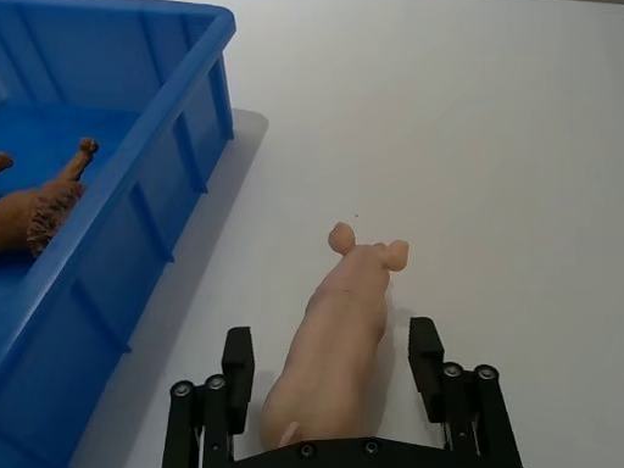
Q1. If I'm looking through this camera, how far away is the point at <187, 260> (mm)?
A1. 233 mm

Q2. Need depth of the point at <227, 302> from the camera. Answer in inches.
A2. 8.6 in

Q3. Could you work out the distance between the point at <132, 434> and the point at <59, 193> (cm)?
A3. 11.0 cm

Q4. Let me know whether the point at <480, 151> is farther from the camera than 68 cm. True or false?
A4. false

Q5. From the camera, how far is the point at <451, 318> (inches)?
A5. 8.3 in

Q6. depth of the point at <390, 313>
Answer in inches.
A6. 8.3 in

